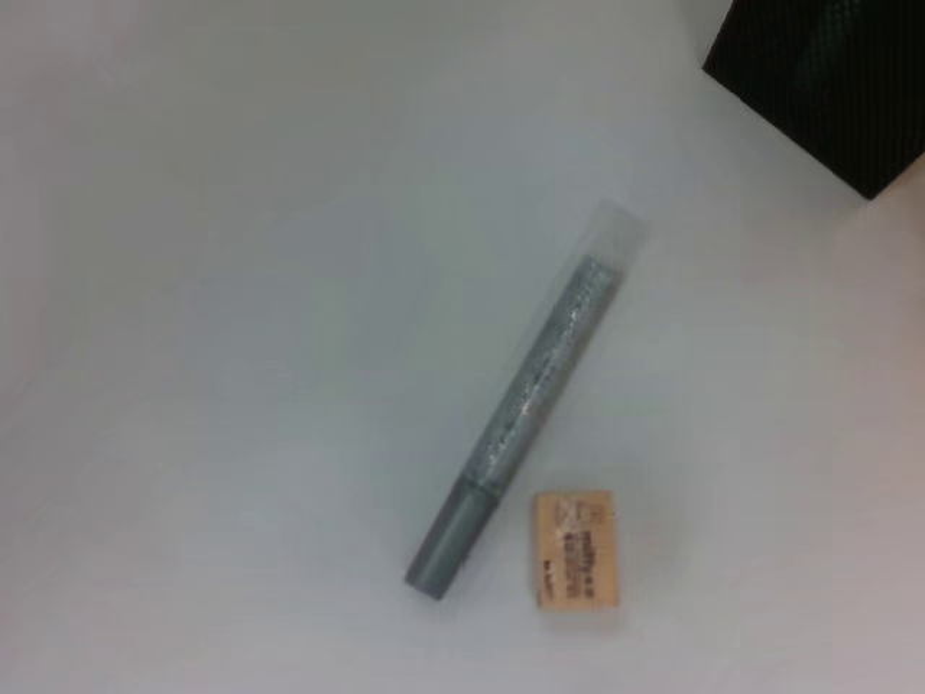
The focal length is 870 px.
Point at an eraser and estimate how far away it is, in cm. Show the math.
Location: (577, 553)
Edges: (573, 492), (577, 609)
Apparent span = √((577 - 573)² + (609 - 492)²) = 117 px
True span ≈ 3.1 cm
Depth = focal length × true span / apparent span = 870 × 3.1 / 117 = 23.1 cm
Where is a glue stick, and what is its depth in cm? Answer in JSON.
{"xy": [528, 395], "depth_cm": 26.3}
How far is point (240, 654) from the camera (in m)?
0.24
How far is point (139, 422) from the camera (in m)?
0.26
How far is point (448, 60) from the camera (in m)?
0.29
